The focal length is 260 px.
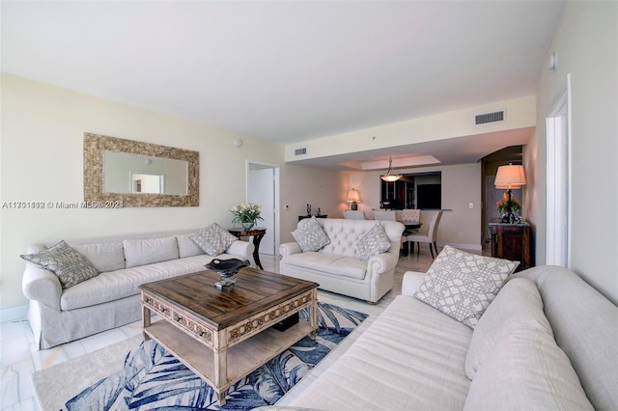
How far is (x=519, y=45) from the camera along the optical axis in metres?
2.23

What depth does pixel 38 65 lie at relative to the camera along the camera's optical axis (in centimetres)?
251

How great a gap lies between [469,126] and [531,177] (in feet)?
3.42

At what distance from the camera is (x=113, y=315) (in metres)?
2.48

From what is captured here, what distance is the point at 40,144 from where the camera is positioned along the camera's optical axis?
2850 millimetres

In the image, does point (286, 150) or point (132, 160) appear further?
point (286, 150)

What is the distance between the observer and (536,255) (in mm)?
3008

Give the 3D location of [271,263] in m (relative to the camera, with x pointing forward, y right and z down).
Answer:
(5.06, -0.74, 1.16)

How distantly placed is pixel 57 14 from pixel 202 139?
255 centimetres

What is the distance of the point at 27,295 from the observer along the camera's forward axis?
2.08 metres

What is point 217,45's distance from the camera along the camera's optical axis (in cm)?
221

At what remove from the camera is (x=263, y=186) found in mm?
6086

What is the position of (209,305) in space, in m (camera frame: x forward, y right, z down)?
(1.80, -0.70, 0.70)

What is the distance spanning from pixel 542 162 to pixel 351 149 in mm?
2898

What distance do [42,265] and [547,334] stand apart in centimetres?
355

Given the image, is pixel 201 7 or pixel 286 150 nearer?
pixel 201 7

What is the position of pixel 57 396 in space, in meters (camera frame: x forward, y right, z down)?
(1.62, -1.59, 1.21)

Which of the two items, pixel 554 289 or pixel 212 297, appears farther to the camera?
pixel 212 297

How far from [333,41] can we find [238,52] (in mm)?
861

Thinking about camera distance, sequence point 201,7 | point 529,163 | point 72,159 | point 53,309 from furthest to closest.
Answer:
point 529,163 > point 72,159 > point 53,309 > point 201,7

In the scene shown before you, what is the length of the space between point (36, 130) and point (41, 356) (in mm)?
2349

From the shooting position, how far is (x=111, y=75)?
2.72m

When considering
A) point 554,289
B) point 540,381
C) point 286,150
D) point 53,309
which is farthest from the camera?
point 286,150
